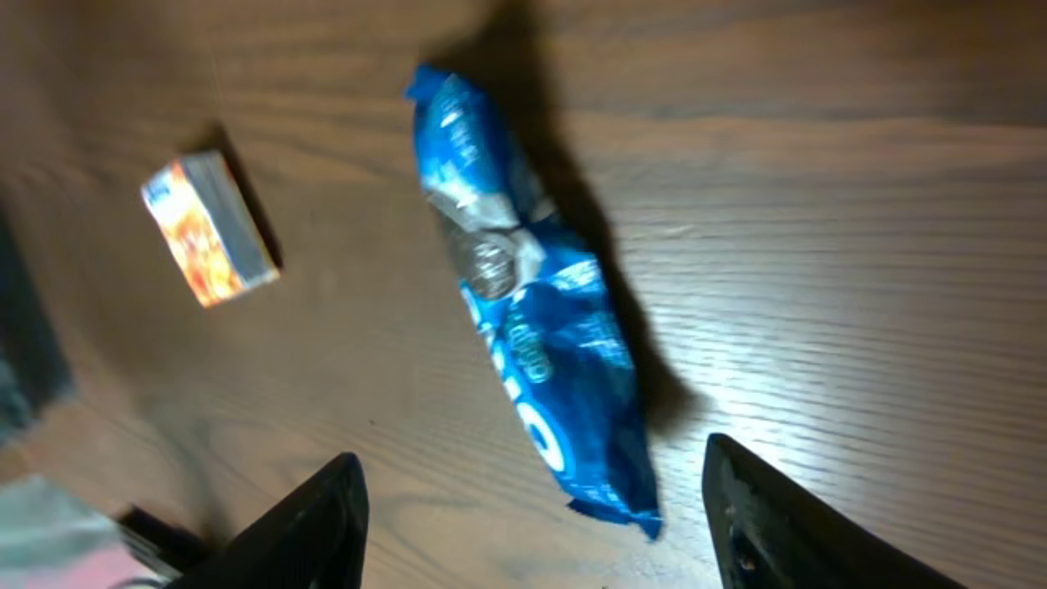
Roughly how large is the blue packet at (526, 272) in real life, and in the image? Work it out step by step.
Real span ≈ 16.7 cm
Edges: (441, 72), (633, 520)
Apparent span = √((633 − 441)² + (520 − 72)²) = 487 px
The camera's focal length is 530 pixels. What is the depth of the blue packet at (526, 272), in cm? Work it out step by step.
Distance = focal length × real span ÷ apparent span = 530 × 16.7 ÷ 487 = 18.2 cm
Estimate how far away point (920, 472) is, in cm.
17.0
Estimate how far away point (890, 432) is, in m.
0.170
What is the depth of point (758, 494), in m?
0.072
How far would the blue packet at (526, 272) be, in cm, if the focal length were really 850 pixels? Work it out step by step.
Distance = focal length × real span ÷ apparent span = 850 × 16.7 ÷ 487 = 29.1 cm
